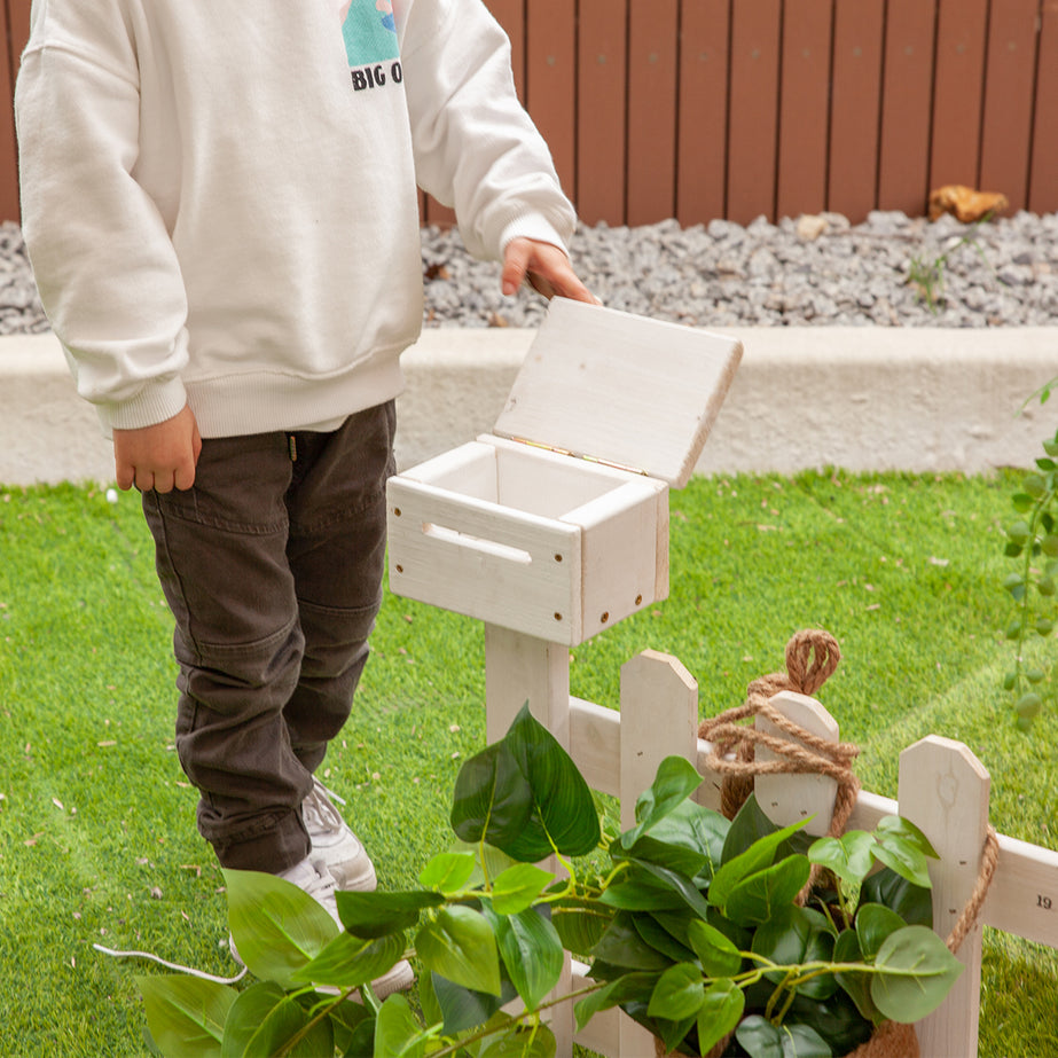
> Measure how far the open lid near (x=620, y=390) and the dark brown pants near (x=271, y=618) are from each other.
approx. 41 centimetres
> is the open lid near (x=620, y=390) thinner than 10 centimetres across
no
> Not the length, the width: how wide is the white wooden mailbox?
approx. 19 centimetres
> What size is the white wooden mailbox along its longest edge?
approx. 31 centimetres
> Whats the length of the sweatshirt cuff near (x=146, y=406)
approx. 8 centimetres
> Who is nearer to the camera, the white sneaker near (x=324, y=896) or the sweatshirt cuff near (x=146, y=406)?
the sweatshirt cuff
